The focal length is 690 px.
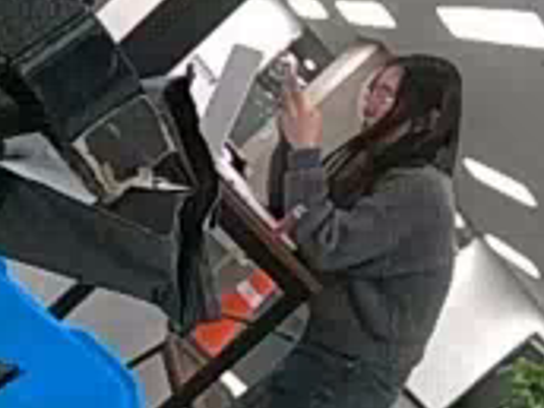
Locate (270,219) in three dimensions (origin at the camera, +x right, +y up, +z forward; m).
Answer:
(-0.007, -0.032, 1.450)

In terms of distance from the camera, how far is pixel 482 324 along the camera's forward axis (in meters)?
7.67

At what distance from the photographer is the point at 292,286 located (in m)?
1.35

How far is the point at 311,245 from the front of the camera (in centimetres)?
141.5

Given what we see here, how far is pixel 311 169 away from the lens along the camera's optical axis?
1449 millimetres

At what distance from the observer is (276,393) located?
155.1cm

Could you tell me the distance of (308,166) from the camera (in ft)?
4.76

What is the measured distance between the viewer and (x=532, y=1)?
3.74 m

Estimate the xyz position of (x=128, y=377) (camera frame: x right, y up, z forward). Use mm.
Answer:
(-130, -155, 613)

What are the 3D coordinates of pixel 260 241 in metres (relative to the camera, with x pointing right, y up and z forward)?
(-0.025, -0.071, 1.330)

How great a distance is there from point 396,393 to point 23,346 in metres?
1.09

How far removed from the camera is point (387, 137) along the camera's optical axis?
154.1 centimetres

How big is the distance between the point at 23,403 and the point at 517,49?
4.24 metres

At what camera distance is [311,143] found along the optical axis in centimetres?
148.6
